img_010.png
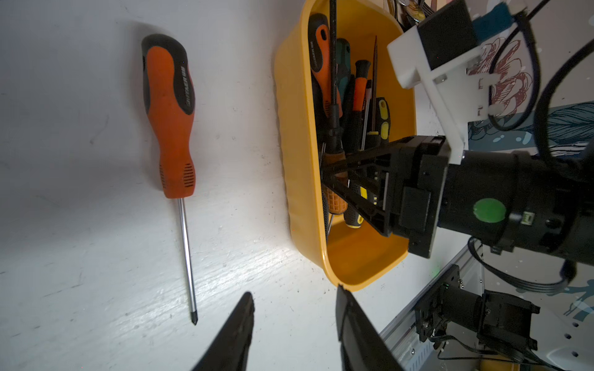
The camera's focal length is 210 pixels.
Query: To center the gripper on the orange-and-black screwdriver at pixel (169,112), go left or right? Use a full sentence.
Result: Relative to my fingers, the orange-and-black screwdriver at pixel (169,112) is on my left.
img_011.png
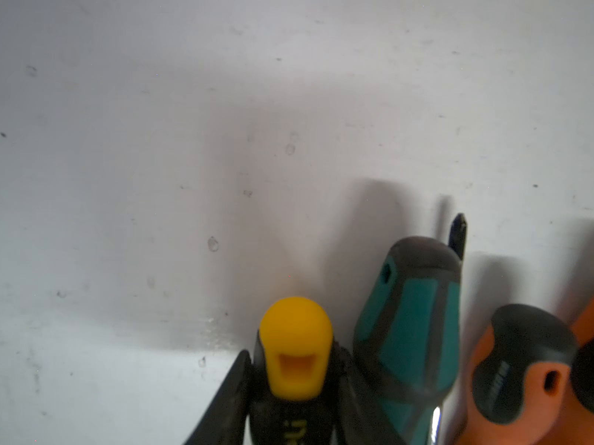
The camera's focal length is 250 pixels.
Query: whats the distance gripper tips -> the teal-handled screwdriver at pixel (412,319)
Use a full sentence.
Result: The gap between the jaw tips and the teal-handled screwdriver at pixel (412,319) is about 0.05 meters.
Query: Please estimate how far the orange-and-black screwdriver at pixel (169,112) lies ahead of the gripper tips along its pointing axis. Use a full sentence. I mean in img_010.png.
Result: Looking down the gripper's axis, the fingertips are behind the orange-and-black screwdriver at pixel (169,112) by 0.08 meters.
